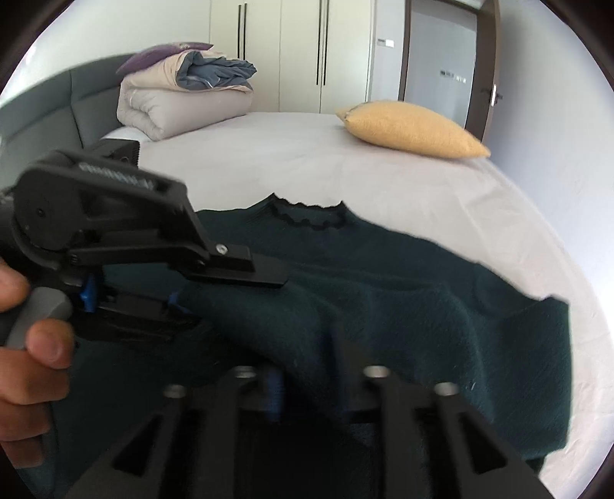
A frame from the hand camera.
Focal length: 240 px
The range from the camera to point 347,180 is 13.3 inches.
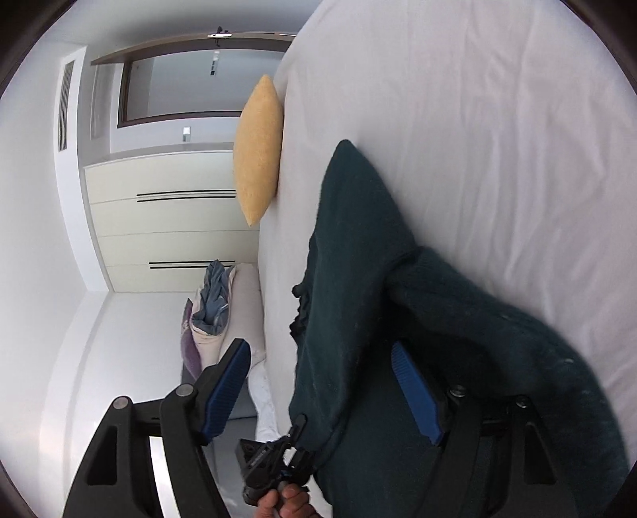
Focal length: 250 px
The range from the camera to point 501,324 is 2.6 inches.
